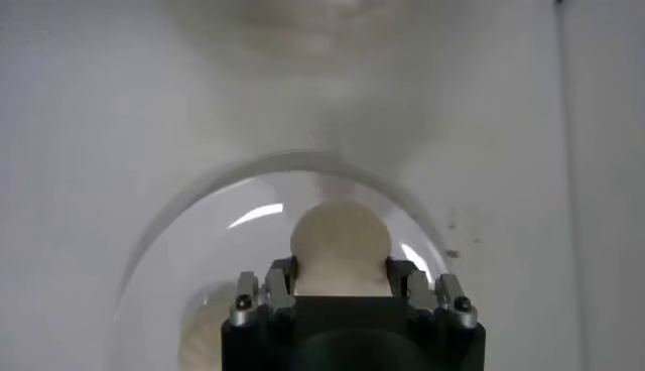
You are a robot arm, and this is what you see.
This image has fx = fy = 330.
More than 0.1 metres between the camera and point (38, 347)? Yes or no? yes
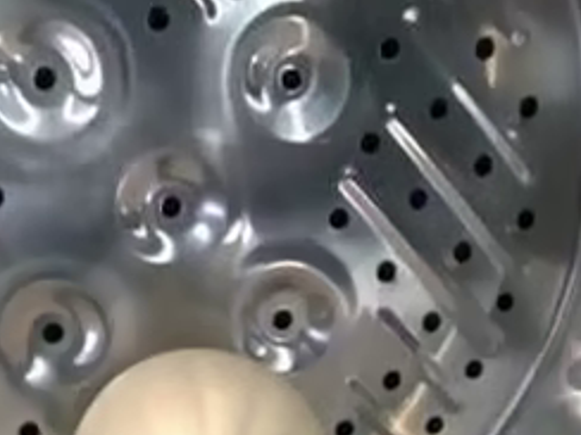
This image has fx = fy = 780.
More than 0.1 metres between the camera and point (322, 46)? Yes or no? yes
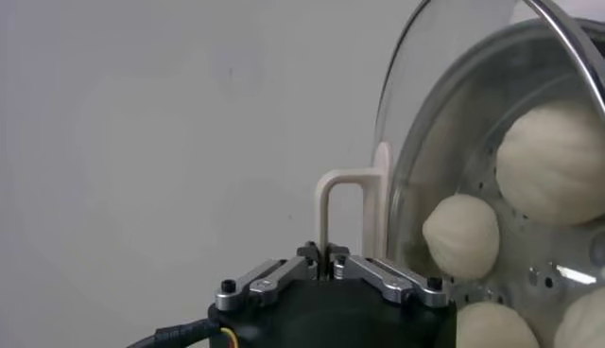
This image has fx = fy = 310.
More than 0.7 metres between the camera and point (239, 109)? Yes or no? no
